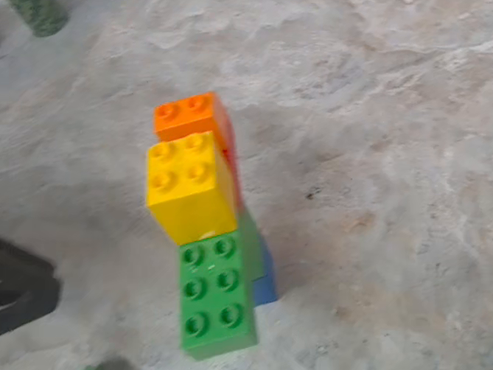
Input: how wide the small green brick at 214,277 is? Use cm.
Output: Approximately 3.4 cm
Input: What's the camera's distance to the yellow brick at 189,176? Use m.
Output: Approximately 0.227 m
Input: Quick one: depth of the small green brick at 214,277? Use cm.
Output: Approximately 24.1 cm
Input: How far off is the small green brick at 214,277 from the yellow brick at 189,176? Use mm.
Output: Approximately 50 mm
